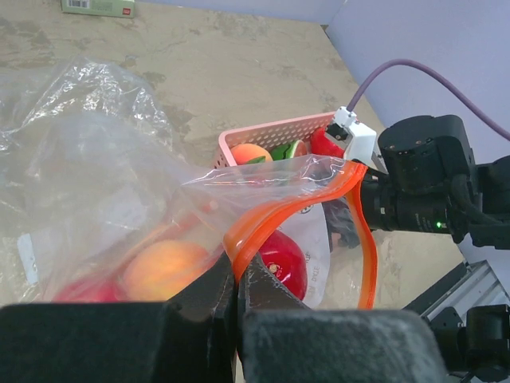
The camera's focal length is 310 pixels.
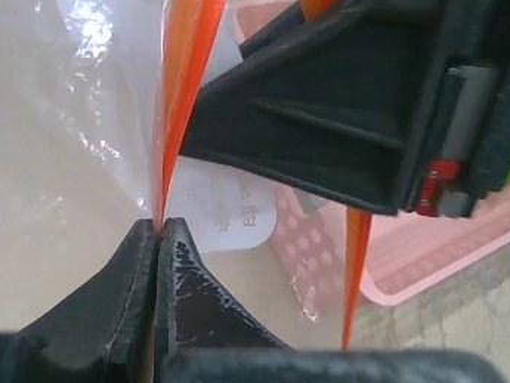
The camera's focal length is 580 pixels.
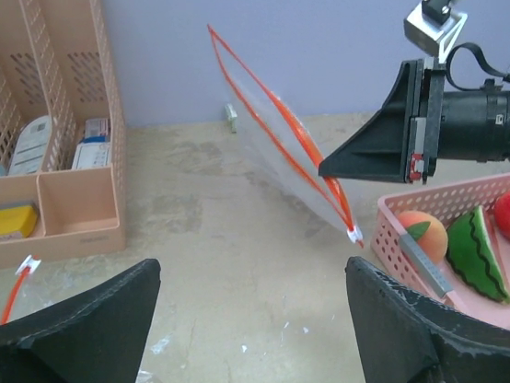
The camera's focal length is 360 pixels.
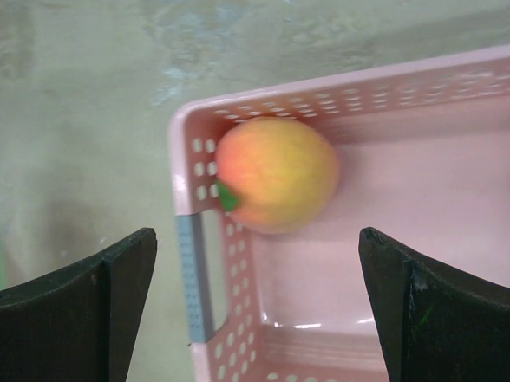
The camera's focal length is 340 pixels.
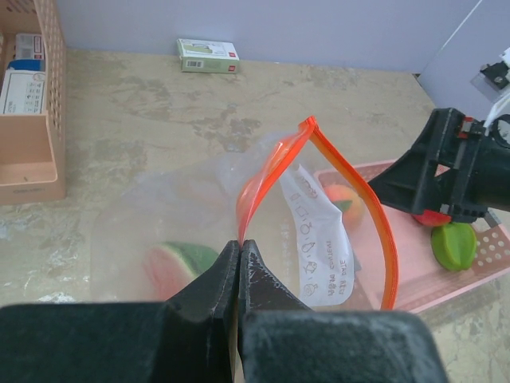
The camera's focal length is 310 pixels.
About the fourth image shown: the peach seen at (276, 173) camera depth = 0.189 meters
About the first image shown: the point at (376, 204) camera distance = 0.334 meters
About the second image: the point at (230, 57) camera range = 0.177 meters
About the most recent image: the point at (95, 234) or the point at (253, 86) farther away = The point at (253, 86)
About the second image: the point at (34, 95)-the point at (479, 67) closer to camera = The point at (479, 67)
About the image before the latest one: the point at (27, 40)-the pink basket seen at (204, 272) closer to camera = The pink basket seen at (204, 272)
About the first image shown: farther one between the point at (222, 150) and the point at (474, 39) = The point at (474, 39)
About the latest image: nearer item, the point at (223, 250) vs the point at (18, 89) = The point at (223, 250)
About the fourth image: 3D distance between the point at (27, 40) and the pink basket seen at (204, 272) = 0.309 meters
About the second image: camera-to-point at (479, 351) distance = 0.462 meters
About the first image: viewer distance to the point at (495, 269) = 0.683 meters
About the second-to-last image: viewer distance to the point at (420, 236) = 0.233 meters
